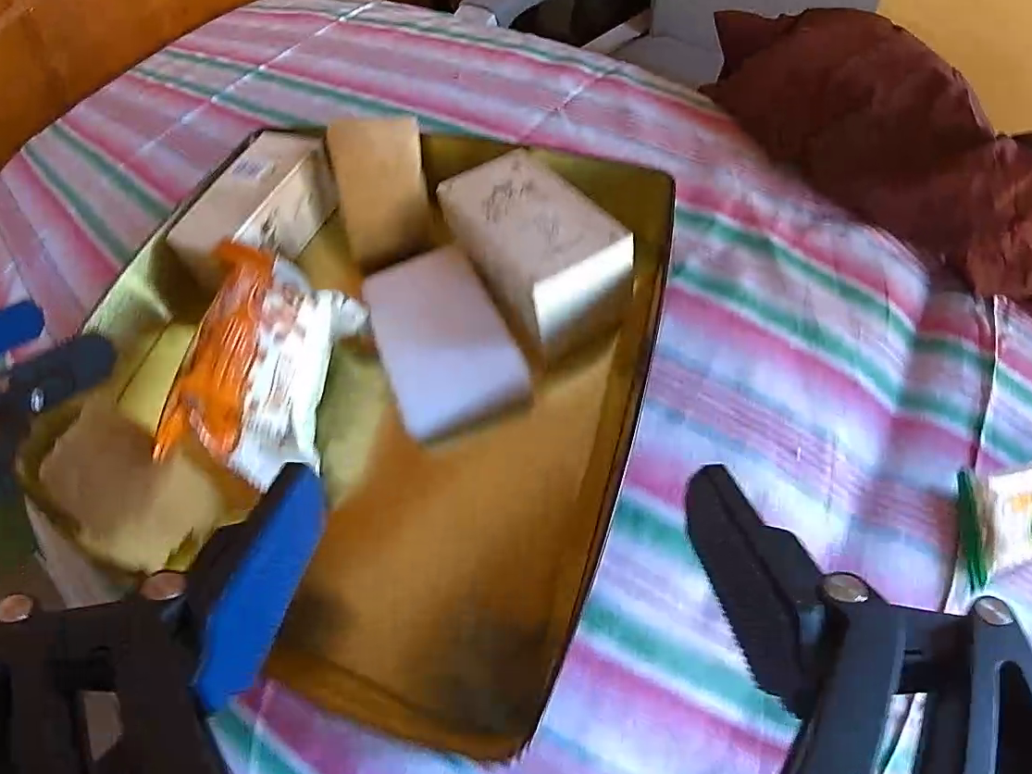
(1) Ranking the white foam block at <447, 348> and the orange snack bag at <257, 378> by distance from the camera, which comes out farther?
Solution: the white foam block
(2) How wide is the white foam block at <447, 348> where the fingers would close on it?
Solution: around 6 centimetres
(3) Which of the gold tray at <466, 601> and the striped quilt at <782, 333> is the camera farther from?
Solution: the striped quilt
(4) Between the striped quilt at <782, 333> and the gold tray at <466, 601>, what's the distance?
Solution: around 20 centimetres
